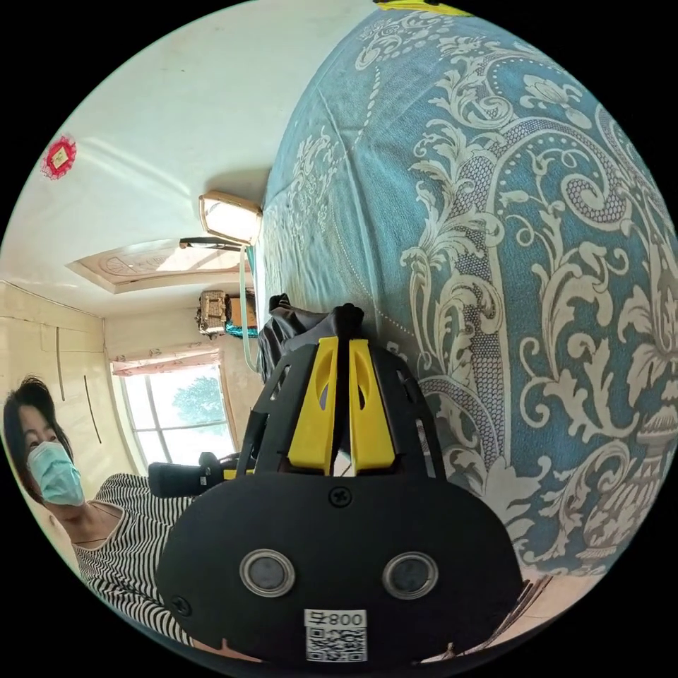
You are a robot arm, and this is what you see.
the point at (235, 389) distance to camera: 3321 millimetres
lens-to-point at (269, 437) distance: 64 millimetres
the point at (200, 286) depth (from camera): 2174 millimetres
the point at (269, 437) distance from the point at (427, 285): 156 millimetres
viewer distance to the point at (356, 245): 237 millimetres
